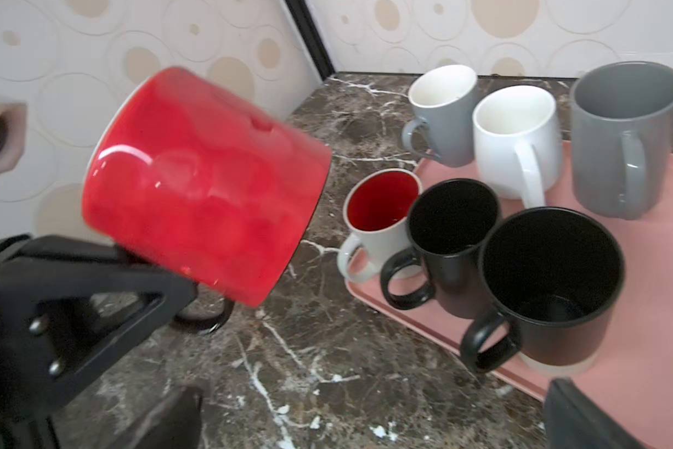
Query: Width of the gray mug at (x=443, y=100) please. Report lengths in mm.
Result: 68 mm
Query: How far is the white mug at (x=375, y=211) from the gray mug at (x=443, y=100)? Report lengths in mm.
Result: 167 mm
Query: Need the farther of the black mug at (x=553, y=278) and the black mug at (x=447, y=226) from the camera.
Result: The black mug at (x=447, y=226)
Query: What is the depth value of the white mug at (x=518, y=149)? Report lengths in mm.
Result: 360 mm
